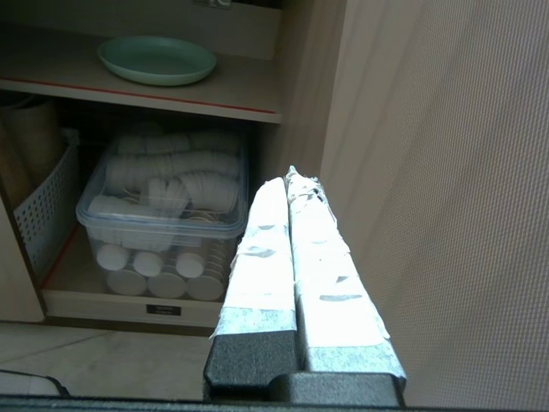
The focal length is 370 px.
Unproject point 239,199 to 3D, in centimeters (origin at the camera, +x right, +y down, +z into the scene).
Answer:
(-7.0, -1.2, 73.4)

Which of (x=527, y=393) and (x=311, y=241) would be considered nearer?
(x=311, y=241)

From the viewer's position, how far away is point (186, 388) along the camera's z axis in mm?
716

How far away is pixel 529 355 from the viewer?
0.476ft

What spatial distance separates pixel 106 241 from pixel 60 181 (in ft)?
0.71

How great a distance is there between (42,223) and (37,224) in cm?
1.9

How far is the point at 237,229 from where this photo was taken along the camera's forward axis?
2.126 feet

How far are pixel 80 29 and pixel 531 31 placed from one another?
0.81 metres

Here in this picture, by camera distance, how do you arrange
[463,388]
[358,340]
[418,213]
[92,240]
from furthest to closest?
[92,240]
[418,213]
[463,388]
[358,340]

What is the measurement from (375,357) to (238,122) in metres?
0.93

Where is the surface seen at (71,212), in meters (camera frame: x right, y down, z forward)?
(-0.482, 0.014, 0.852)

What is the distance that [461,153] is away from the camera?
18.3cm

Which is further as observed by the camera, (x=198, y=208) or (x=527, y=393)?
(x=198, y=208)

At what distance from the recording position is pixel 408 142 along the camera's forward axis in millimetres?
227

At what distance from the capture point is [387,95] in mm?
252

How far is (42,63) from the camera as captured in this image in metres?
0.58

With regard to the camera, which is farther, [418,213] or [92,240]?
[92,240]

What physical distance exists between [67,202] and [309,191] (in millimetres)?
845

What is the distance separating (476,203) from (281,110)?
451mm

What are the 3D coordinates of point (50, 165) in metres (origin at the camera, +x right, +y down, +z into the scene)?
(-0.485, -0.087, 0.774)

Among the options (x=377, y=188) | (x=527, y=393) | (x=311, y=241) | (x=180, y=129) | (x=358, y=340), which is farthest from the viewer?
(x=180, y=129)

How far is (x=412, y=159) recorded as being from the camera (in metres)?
0.22

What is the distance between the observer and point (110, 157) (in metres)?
0.76
